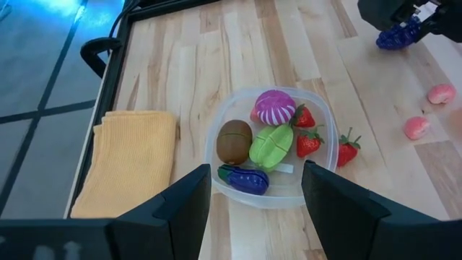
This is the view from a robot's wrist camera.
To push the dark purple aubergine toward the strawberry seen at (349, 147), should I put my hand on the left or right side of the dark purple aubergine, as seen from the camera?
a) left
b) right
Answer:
a) left
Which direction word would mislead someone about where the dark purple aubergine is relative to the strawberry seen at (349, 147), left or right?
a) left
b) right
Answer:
b) right
